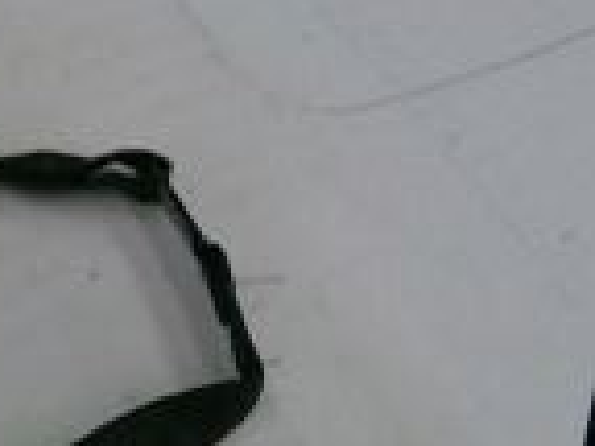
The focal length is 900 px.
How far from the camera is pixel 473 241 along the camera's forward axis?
0.24 m

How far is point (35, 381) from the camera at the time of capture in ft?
0.60

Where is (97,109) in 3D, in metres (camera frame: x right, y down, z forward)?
(-0.052, -0.030, 0.233)

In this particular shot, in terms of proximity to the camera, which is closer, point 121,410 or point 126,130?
point 121,410

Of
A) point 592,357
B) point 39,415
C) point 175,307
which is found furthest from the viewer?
point 592,357

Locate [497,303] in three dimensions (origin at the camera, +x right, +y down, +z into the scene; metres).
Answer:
(0.046, 0.020, 0.228)

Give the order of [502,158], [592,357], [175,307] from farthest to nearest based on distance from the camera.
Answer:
[502,158] → [592,357] → [175,307]

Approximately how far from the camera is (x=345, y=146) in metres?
0.25

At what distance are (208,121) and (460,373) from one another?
89 mm

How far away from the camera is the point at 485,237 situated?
0.787ft

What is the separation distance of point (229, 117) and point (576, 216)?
3.62 inches

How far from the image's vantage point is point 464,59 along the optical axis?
0.28 metres

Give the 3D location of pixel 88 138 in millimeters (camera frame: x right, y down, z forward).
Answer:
(-53, -22, 227)

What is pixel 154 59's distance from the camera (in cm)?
24.9

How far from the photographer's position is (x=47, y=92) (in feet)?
0.76

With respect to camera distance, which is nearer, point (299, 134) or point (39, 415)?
point (39, 415)

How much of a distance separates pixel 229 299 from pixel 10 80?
8.8 cm

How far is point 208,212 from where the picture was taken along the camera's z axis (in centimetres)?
22.3

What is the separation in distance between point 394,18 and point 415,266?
8.8 cm

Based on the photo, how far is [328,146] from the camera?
24.6 cm

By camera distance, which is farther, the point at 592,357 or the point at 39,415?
the point at 592,357

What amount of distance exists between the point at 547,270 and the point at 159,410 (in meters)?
0.11

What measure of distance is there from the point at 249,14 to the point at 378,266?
8.9 cm
